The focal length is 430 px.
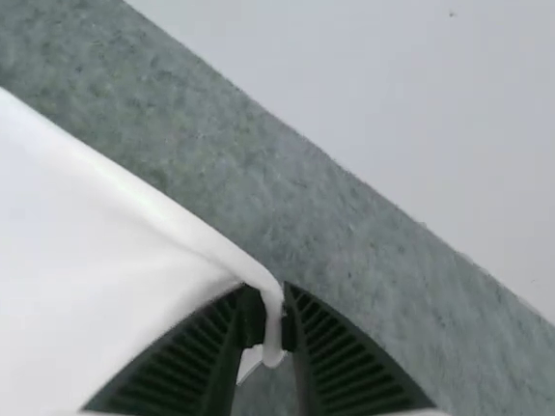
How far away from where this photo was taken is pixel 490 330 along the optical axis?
35.0 centimetres

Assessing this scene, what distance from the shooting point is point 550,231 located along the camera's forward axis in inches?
12.24

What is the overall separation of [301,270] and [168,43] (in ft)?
0.540

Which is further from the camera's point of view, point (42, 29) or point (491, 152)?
point (491, 152)

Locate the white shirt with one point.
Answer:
[67, 236]

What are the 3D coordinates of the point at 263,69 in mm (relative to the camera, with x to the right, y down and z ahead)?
(-9, -89, 280)

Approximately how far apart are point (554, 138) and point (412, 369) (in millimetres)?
172

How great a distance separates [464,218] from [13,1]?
32.1 cm

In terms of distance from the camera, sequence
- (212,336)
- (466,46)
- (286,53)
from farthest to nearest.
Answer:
(286,53)
(466,46)
(212,336)

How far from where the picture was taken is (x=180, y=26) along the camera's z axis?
0.277m

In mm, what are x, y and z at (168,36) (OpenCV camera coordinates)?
(-69, -108, 278)

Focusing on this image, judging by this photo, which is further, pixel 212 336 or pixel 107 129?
pixel 107 129

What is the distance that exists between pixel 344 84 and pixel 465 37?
0.245ft

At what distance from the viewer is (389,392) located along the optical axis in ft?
0.275

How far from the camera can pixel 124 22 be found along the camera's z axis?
26.4 centimetres

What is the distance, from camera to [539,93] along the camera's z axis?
23.1 centimetres

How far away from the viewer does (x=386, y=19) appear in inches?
9.02

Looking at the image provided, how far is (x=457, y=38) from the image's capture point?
0.224 metres
